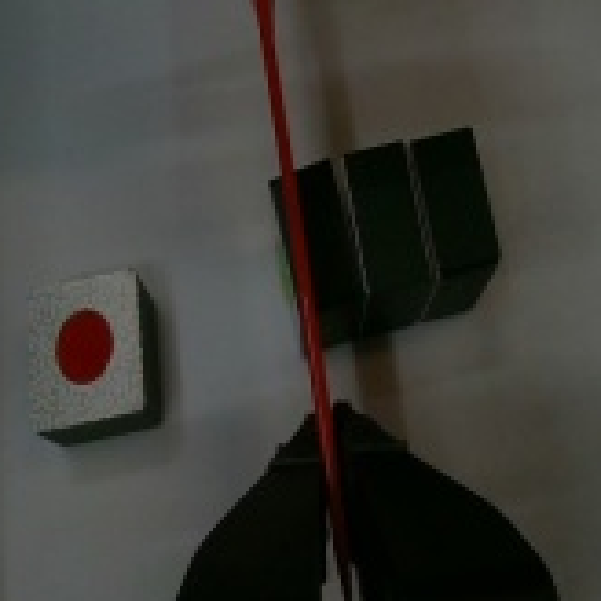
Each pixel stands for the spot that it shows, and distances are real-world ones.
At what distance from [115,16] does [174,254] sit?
0.08 m

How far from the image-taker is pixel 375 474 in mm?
102

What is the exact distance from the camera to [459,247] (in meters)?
0.16

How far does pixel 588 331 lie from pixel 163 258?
0.499ft

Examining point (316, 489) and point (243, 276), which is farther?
point (243, 276)

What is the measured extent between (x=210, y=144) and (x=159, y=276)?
4.3cm

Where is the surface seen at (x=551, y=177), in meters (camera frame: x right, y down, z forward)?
(0.093, -0.034, 0.208)

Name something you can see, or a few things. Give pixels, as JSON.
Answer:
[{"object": "knife", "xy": [287, 163]}, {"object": "dark roll", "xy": [401, 221]}]

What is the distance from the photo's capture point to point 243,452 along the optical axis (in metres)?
0.19

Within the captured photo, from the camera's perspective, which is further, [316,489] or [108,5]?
[108,5]

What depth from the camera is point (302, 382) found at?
0.19 meters

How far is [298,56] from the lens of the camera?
0.23 meters

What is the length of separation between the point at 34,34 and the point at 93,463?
13.3 cm

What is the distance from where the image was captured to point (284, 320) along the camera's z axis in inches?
7.81

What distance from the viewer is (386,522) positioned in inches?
3.47

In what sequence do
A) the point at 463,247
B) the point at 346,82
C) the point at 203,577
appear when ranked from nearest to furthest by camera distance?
the point at 203,577
the point at 463,247
the point at 346,82

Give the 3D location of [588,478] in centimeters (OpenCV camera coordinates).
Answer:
(9.5, 4.4, 18.0)

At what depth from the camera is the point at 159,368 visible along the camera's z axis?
0.641ft
